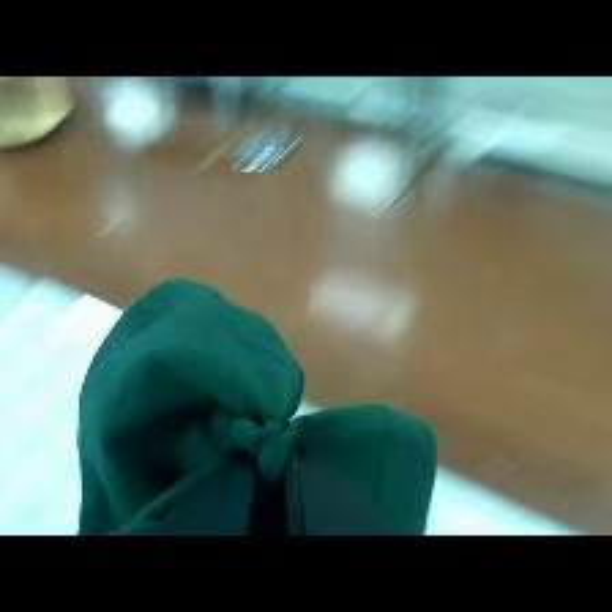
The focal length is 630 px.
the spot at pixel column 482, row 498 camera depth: 67 centimeters.
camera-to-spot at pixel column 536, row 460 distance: 69 centimeters.
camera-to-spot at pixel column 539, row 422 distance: 72 centimeters.
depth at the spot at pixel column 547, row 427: 72 centimeters.
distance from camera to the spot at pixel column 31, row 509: 72 centimeters.
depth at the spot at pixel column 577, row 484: 67 centimeters.
